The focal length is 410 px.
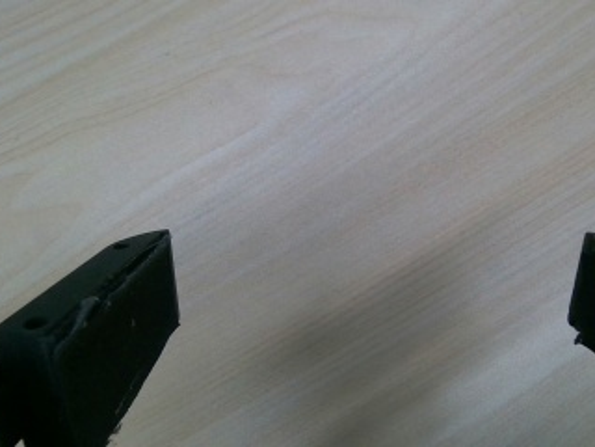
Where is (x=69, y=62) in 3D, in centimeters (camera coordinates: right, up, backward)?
(-9.0, 6.4, -17.0)

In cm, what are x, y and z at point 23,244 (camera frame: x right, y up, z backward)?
(-10.0, -0.8, -15.8)

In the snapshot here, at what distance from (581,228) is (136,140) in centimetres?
16.6

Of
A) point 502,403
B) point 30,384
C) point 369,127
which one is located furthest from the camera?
point 369,127

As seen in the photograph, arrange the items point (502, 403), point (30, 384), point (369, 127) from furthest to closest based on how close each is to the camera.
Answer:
point (369, 127), point (502, 403), point (30, 384)

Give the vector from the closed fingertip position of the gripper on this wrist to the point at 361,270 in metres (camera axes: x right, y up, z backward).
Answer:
(0.002, -0.009, -0.028)

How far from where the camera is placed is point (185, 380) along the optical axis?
14.1 cm

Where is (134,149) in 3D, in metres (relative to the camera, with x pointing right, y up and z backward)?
(-0.061, 0.028, -0.159)

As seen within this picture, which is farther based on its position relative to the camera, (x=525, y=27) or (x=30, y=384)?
(x=525, y=27)

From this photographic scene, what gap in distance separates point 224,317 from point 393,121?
93 millimetres

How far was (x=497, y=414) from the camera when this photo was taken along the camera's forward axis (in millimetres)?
125

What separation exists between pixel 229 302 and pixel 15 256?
82 millimetres

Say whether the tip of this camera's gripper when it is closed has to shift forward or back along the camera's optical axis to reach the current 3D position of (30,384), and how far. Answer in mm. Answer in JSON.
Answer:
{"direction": "back", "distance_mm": 53}

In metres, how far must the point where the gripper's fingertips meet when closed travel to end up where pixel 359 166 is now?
0.044

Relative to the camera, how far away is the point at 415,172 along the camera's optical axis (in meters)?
0.143

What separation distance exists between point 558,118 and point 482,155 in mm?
31

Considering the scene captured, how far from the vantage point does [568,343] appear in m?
0.126

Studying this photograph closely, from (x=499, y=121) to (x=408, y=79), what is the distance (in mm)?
37

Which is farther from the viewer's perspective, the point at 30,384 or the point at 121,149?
the point at 121,149

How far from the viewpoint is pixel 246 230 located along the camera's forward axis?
5.82 inches

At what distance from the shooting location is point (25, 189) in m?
0.162

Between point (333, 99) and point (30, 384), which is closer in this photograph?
point (30, 384)

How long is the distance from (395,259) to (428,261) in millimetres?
12

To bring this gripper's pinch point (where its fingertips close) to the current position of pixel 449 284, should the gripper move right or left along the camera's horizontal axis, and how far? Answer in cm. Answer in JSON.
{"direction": "right", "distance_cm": 3.2}

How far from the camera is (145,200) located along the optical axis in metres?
0.155

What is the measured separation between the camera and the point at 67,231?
6.18 inches

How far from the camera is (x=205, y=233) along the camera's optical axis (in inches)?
5.89
